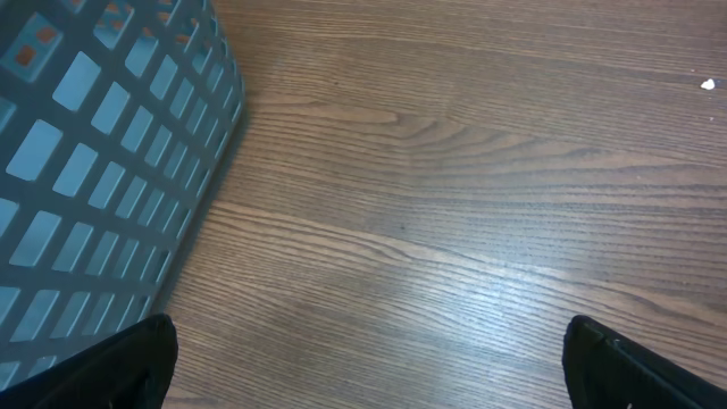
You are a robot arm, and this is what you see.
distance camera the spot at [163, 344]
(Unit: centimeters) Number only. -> 8.6
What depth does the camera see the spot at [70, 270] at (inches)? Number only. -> 7.7
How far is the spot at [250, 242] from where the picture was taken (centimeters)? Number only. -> 33.7
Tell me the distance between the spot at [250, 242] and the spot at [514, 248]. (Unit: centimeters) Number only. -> 23.2
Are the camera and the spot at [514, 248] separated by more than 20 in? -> no
